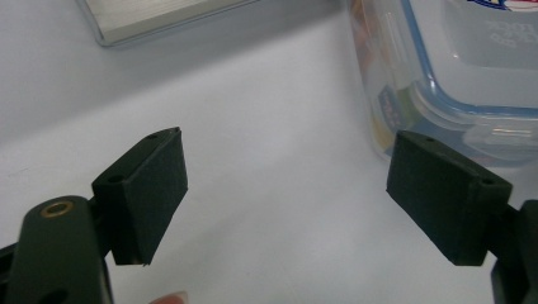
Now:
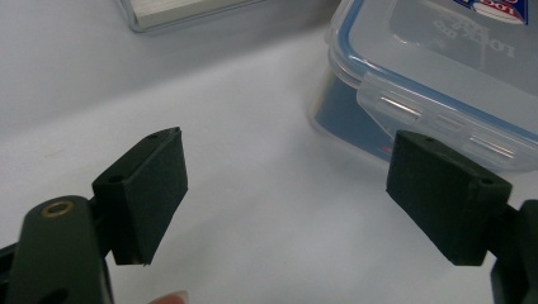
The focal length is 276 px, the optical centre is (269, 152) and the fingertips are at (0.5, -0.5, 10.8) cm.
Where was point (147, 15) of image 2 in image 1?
[113, 30]
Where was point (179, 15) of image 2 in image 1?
[146, 28]
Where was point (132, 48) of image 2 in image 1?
[100, 62]
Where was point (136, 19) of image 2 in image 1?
[101, 34]
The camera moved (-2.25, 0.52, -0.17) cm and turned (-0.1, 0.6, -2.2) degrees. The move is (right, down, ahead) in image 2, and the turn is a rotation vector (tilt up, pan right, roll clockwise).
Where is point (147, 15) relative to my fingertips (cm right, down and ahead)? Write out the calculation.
In image 1: (113, 30)
Lens distortion: small
With the camera's turn undone = (113, 30) rotated by (0.1, -0.6, 2.2) degrees = (114, 23)
Parallax in x = 114 − 147 = -33 px
Pixels from centre = 114 − 269 = -155 px
Depth = (focal length × move right − pixels from centre × move ahead) ÷ parallax = (276 × (-2.25) − (-155) × (-0.17)) ÷ (-33) = (-621 − 26.35) ÷ (-33) = -647.35 ÷ (-33) = 19.6 cm
Right of the camera = (x − centre x) × depth ÷ focal length = (147 − 269) × 19.6 ÷ 276 = -8.7 cm
Down from the camera = (y − centre y) × depth ÷ focal length = (15 − 152) × 19.6 ÷ 276 = -9.7 cm
Offset = (right, down, depth) − fingertips = (-8.7, -9.7, 19.6) − (0.5, -0.5, 10.8) = (-9.2, -9.2, 8.8) cm
Would the fingertips close on that exact spot? no
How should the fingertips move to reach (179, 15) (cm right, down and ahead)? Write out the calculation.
In image 1: (146, 28)
Lens distortion: small
With the camera's turn undone = (146, 28) rotated by (0.1, -0.6, 2.2) degrees = (147, 22)
Parallax in x = 147 − 179 = -32 px
Pixels from centre = 147 − 269 = -122 px
Depth = (focal length × move right − pixels from centre × move ahead) ÷ parallax = (276 × (-2.25) − (-122) × (-0.17)) ÷ (-32) = (-621 − 20.74) ÷ (-32) = -641.74 ÷ (-32) = 20.1 cm
Right of the camera = (x − centre x) × depth ÷ focal length = (179 − 269) × 20.1 ÷ 276 = -6.6 cm
Down from the camera = (y − centre y) × depth ÷ focal length = (15 − 152) × 20.1 ÷ 276 = -10.0 cm
Offset = (right, down, depth) − fingertips = (-6.6, -10.0, 20.1) − (0.5, -0.5, 10.8) = (-7.1, -9.5, 9.3) cm
Would the fingertips close on that exact spot? no
